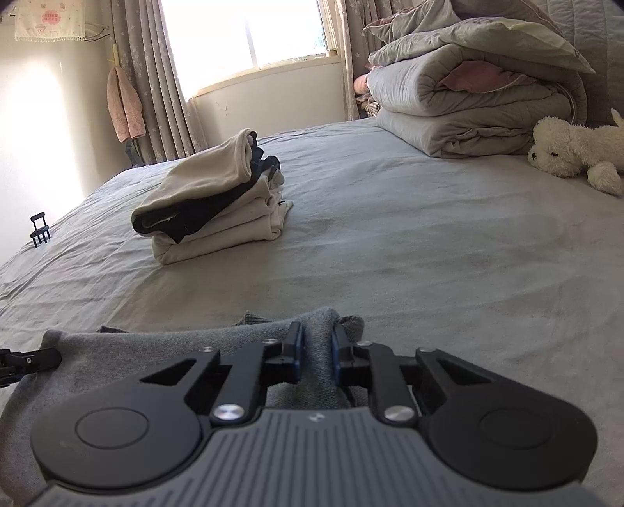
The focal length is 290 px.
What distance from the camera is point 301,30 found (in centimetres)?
187.6

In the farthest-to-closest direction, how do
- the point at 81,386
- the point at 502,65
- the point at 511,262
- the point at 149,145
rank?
1. the point at 149,145
2. the point at 502,65
3. the point at 511,262
4. the point at 81,386

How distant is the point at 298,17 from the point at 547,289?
263.6 cm

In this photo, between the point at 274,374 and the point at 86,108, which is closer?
the point at 274,374

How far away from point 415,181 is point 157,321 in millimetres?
390

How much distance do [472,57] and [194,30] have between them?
8.050 feet

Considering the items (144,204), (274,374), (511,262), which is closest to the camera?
(274,374)

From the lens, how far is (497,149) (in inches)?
19.04

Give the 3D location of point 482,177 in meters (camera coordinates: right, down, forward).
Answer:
(0.265, -0.128, 0.390)

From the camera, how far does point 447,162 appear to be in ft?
1.586

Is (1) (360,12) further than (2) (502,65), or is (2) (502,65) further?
(1) (360,12)

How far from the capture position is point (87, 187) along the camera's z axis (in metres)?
1.701

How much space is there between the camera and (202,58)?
1.912 metres

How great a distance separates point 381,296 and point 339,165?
0.419 metres

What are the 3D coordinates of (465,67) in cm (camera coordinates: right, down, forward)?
(30.4, -38.6, 43.1)

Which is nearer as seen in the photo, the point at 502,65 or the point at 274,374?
the point at 274,374

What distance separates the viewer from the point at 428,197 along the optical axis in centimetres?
36.0

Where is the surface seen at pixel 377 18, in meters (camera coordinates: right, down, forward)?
(0.479, -1.834, 1.602)

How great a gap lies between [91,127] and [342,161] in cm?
232.5

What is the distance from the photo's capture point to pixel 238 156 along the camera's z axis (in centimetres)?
32.2

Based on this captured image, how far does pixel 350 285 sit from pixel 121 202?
87.1 cm

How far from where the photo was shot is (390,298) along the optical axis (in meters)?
0.217

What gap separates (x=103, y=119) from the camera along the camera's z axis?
177.0cm
